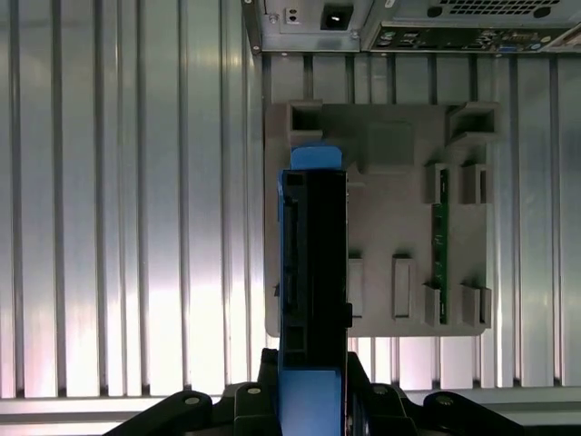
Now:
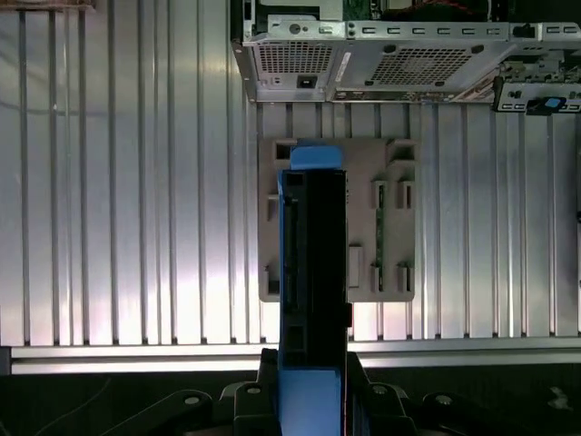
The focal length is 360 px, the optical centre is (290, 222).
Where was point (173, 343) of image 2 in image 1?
[145, 394]
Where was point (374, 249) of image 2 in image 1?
[429, 262]
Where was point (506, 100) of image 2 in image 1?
out of view
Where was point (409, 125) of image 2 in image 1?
[477, 87]
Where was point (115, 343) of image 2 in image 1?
[61, 395]
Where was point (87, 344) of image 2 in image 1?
[21, 397]
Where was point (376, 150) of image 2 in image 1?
[431, 121]
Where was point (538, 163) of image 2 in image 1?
out of view
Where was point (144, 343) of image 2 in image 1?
[103, 395]
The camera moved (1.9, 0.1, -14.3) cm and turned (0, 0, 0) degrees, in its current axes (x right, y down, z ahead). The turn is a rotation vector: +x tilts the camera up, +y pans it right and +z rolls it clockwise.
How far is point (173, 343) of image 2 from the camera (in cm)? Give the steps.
Match in image 1: (145, 394)
Lens distortion: small
Corrected for the turn = (145, 394) rotated by (0, 0, 0) degrees = (145, 394)
Disparity in y = 394 − 343 = 51 px
Pixels from centre = 394 − 222 = 172 px
Depth = (focal length × move down − pixels from centre × move ahead) ÷ disparity = (360 × 0.1 − 172 × (-14.3)) ÷ 51 = (36 − (-2459.6)) ÷ 51 = 2495.6 ÷ 51 = 48.9 cm
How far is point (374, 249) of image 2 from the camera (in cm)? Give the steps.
Match in image 1: (429, 262)
Lens distortion: small
Corrected for the turn = (429, 262) rotated by (0, 0, 0) degrees = (429, 262)
Disparity in x = 429 − 374 = 55 px
Pixels from centre = 429 − 290 = 139 px
Depth = (focal length × move right − pixels from centre × move ahead) ÷ disparity = (360 × 1.9 − 139 × (-14.3)) ÷ 55 = (684 − (-1987.7)) ÷ 55 = 2671.7 ÷ 55 = 48.6 cm
